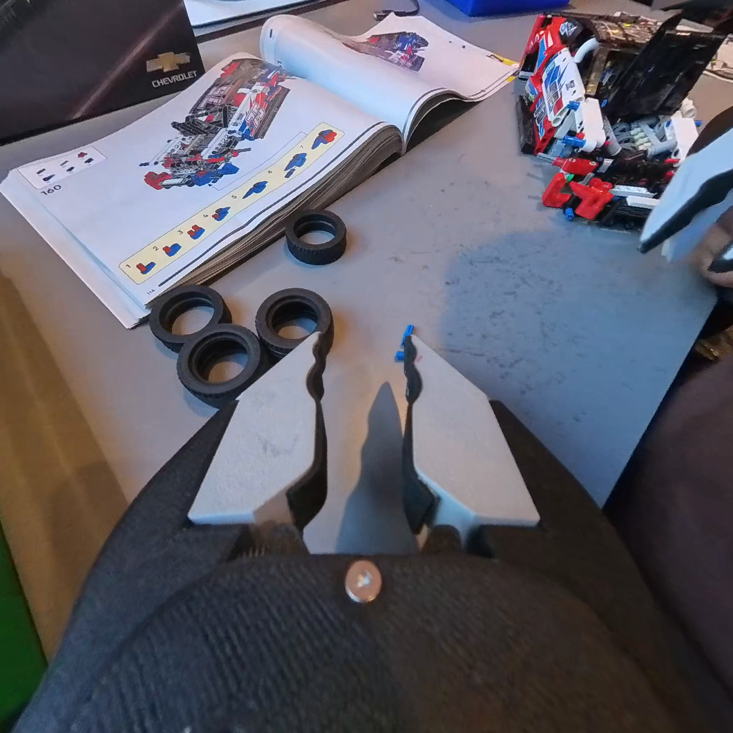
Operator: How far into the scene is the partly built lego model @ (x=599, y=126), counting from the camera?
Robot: Approximately 9.4 in.
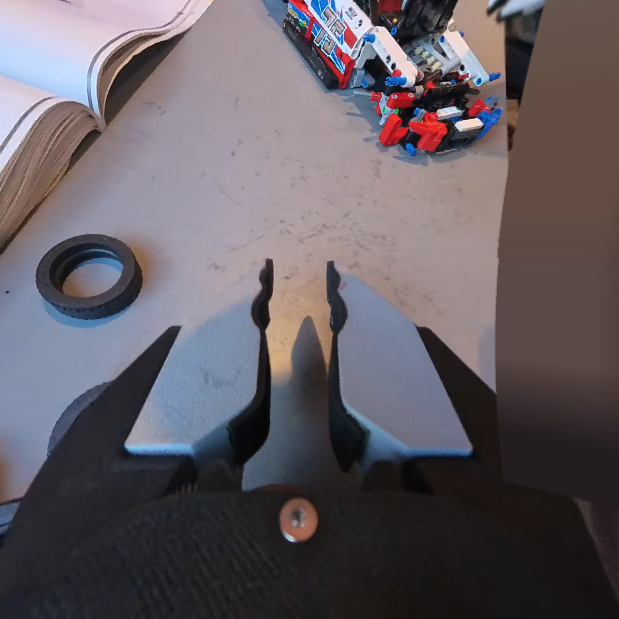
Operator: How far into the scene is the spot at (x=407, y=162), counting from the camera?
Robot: Approximately 10.1 in.
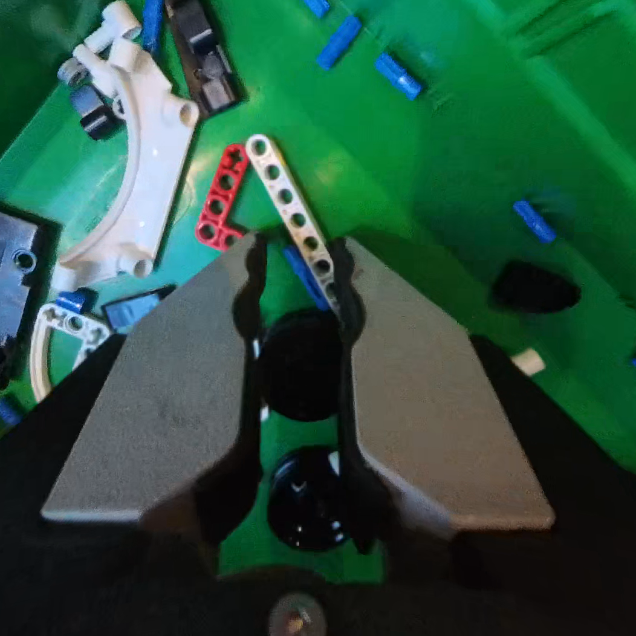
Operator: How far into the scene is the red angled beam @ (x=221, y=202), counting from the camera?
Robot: Approximately 5.7 in.
